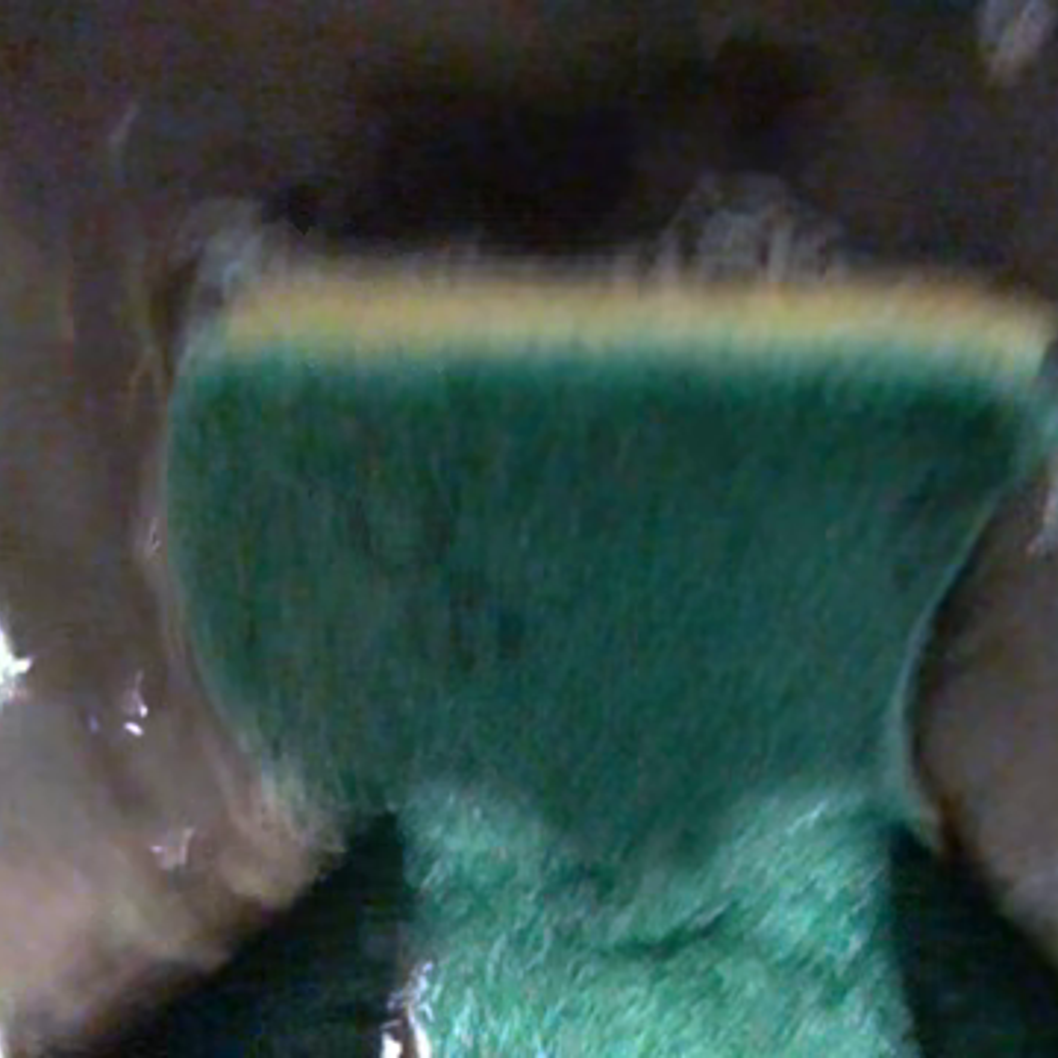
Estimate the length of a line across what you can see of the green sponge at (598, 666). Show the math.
Real size ≈ 7.1 cm
Endpoints: (200, 660), (909, 672)
Apparent size = √((909 − 200)² + (672 − 660)²) = 709 px
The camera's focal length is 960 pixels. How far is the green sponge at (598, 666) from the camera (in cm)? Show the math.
Distance = focal length × real size ÷ apparent size = 960 × 7.1 ÷ 709 = 9.6 cm
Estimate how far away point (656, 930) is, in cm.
10.0
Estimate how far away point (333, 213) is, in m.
0.083
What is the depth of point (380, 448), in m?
0.085
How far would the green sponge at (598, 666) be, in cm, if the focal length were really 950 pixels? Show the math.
Distance = focal length × real size ÷ apparent size = 950 × 7.1 ÷ 709 = 9.5 cm
